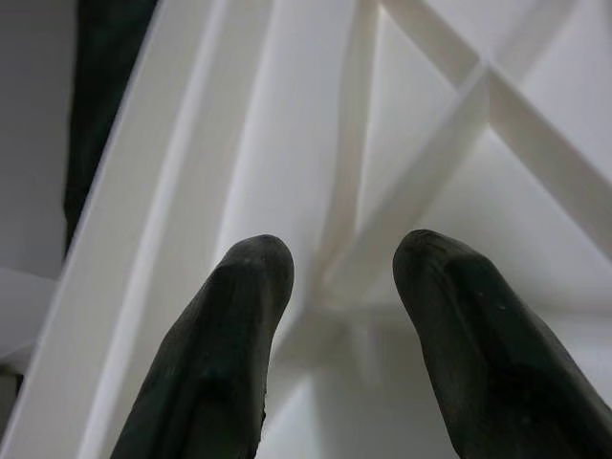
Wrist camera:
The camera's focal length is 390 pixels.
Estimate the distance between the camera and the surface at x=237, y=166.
Somewhere near 18.0 cm.
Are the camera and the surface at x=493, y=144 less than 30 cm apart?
Yep.
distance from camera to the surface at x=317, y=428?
Somewhere near 11.8 cm.
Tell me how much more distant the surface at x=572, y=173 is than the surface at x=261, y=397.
Around 4.0 cm deeper.
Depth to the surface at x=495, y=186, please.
Approximately 12.4 cm.
